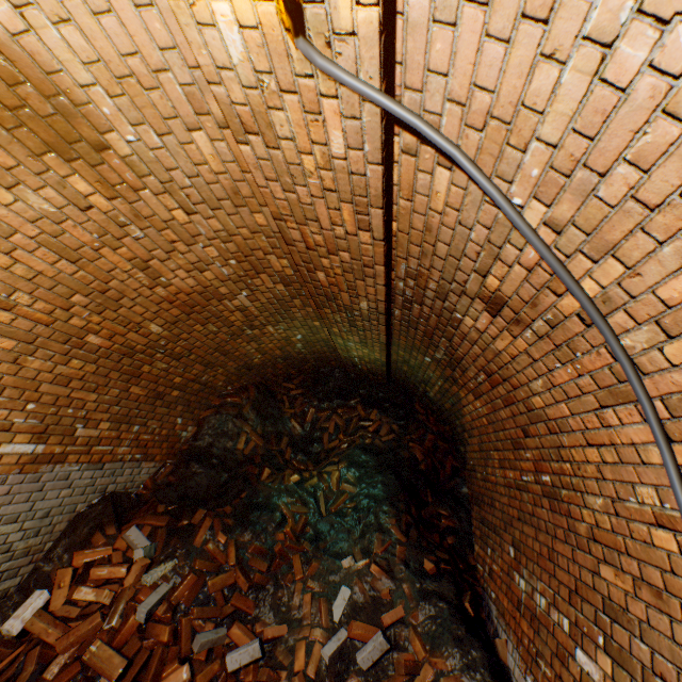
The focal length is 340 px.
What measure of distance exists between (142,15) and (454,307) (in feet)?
7.73

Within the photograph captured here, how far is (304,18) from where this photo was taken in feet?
3.82

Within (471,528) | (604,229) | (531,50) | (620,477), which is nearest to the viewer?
(531,50)

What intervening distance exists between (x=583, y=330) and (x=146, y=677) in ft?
14.1

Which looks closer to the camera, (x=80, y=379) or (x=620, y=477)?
(x=620, y=477)

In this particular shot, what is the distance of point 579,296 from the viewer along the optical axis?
1.43 meters

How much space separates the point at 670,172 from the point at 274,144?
1586 mm

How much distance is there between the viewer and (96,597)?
3.03 meters

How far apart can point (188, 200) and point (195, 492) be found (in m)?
3.94

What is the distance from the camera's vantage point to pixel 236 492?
4.75m

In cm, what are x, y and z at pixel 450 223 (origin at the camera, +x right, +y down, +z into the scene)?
(61, -65, 190)

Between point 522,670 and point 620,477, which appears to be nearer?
point 620,477

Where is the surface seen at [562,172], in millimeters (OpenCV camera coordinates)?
(797, -609, 1229)

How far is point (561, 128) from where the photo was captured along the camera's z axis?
113 centimetres

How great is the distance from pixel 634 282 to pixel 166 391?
472 centimetres

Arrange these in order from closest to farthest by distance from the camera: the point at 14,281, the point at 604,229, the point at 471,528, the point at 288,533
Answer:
the point at 604,229, the point at 14,281, the point at 288,533, the point at 471,528

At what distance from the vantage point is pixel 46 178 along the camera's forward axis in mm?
1989

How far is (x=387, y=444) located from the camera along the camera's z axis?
18.9ft

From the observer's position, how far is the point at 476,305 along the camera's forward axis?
2357 millimetres

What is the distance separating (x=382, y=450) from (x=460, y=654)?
291 centimetres

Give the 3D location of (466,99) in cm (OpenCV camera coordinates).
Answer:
(47, -90, 128)

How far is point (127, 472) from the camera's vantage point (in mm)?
4344

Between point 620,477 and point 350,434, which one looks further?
point 350,434
